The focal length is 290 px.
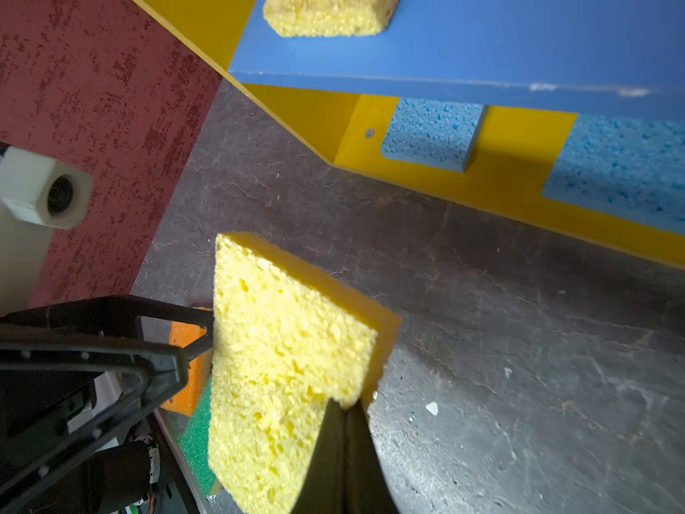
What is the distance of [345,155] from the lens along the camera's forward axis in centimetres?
29.7

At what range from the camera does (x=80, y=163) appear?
0.444m

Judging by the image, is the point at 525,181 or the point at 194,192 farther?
the point at 194,192

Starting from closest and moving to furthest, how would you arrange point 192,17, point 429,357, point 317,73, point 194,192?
point 317,73, point 192,17, point 429,357, point 194,192

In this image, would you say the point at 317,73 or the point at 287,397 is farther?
the point at 317,73

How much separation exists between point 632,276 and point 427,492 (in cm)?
18.9

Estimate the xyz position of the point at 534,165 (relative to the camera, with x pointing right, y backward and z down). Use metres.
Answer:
(0.135, -0.204, -0.061)

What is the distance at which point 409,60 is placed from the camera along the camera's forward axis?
11.7 cm

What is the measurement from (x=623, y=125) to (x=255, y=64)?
22.3cm

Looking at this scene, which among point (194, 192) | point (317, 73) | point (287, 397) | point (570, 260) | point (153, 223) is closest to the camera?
point (287, 397)

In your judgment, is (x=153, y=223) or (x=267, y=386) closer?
(x=267, y=386)

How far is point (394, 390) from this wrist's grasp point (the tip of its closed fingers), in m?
0.158

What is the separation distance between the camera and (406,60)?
0.117 meters

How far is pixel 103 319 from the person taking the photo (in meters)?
0.186

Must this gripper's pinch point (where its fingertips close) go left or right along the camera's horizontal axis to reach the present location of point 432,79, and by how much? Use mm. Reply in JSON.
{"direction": "right", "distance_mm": 37}

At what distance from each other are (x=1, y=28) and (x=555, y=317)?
0.652m

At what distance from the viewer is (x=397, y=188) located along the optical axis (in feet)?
0.888

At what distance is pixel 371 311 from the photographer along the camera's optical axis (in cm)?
8.5

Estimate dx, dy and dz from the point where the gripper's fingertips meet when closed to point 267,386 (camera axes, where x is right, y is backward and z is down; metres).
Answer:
(-0.026, -0.013, -0.003)

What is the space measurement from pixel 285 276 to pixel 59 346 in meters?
0.082

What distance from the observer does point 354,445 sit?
73 millimetres

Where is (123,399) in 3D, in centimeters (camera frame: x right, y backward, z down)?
(-8.1, -10.6, 4.9)

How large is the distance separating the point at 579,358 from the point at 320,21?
23.3cm

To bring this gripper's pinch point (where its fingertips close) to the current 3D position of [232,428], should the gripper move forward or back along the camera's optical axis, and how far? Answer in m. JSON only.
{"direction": "forward", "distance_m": 0.033}

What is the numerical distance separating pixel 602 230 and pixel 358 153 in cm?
19.9

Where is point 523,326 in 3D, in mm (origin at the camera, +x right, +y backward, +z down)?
(123, -200, 44)

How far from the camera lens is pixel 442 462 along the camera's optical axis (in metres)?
0.211
